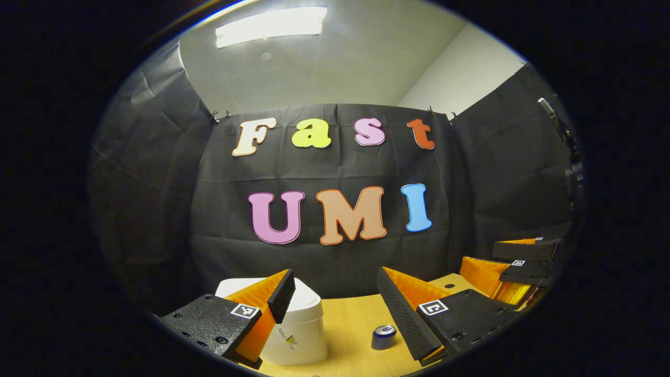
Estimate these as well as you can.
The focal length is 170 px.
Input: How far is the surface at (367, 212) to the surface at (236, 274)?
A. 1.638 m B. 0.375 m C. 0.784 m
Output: C. 0.784 m
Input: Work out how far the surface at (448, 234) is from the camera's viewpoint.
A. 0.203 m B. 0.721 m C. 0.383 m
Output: B. 0.721 m
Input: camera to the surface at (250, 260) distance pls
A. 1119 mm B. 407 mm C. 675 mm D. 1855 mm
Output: C. 675 mm
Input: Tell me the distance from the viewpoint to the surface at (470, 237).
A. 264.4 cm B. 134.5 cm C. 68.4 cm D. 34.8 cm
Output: C. 68.4 cm
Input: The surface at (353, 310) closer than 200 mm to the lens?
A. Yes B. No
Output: B. No
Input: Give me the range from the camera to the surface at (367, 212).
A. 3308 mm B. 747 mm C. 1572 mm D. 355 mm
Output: B. 747 mm
